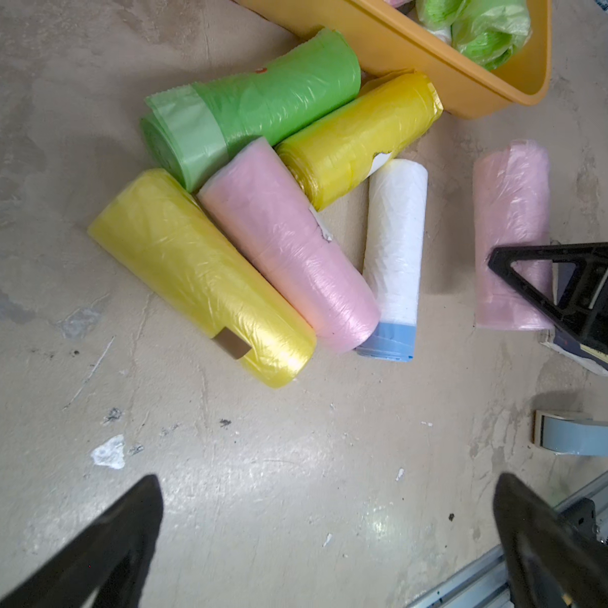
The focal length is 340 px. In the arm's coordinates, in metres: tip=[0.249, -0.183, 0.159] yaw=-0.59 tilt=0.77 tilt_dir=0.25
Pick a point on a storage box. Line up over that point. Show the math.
Storage box: pixel (391, 43)
Where the gripper would land: (208, 396)
Gap right in the picture ≈ 0.102 m
Gap up in the picture ≈ 0.222 m
Picture right, in the arm's axes = (cos(yaw), sin(yaw)) = (cos(-0.59), sin(-0.59)) = (0.831, -0.556)
Picture up, in the arm's axes = (-sin(yaw), cos(yaw)) = (0.556, 0.831)
Move = gap right × picture right + gap up × picture up = 0.102 × (0.831, -0.556) + 0.222 × (0.556, 0.831) = (0.208, 0.128) m
Target = tip + move = (0.249, -0.183) + (0.208, 0.128) = (0.457, -0.055) m
Length of the move = √(0.208² + 0.128²) = 0.244 m
Lined up to begin with (within 0.02 m)? 0.244 ≥ 0.02, so no
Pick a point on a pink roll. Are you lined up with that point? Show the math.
Pink roll: pixel (256, 203)
Where the gripper would land: (208, 396)
Gap right in the picture ≈ 0.011 m
Gap up in the picture ≈ 0.105 m
Picture right, in the arm's axes = (cos(yaw), sin(yaw)) = (cos(-0.59), sin(-0.59)) = (0.831, -0.556)
Picture up, in the arm's axes = (-sin(yaw), cos(yaw)) = (0.556, 0.831)
Move = gap right × picture right + gap up × picture up = 0.011 × (0.831, -0.556) + 0.105 × (0.556, 0.831) = (0.068, 0.081) m
Target = tip + move = (0.249, -0.183) + (0.068, 0.081) = (0.317, -0.102) m
Length of the move = √(0.068² + 0.081²) = 0.106 m
Lined up (within 0.02 m)? 0.106 ≥ 0.02, so no
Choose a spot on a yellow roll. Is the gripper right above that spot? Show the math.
Yellow roll: pixel (155, 229)
Where the gripper would land: (208, 396)
Gap right in the picture ≈ -0.037 m
Gap up in the picture ≈ 0.086 m
Picture right, in the arm's axes = (cos(yaw), sin(yaw)) = (cos(-0.59), sin(-0.59)) = (0.831, -0.556)
Picture up, in the arm's axes = (-sin(yaw), cos(yaw)) = (0.556, 0.831)
Move = gap right × picture right + gap up × picture up = -0.037 × (0.831, -0.556) + 0.086 × (0.556, 0.831) = (0.017, 0.092) m
Target = tip + move = (0.249, -0.183) + (0.017, 0.092) = (0.266, -0.091) m
Length of the move = √(0.017² + 0.092²) = 0.094 m
Lined up (within 0.02 m)? 0.094 ≥ 0.02, so no
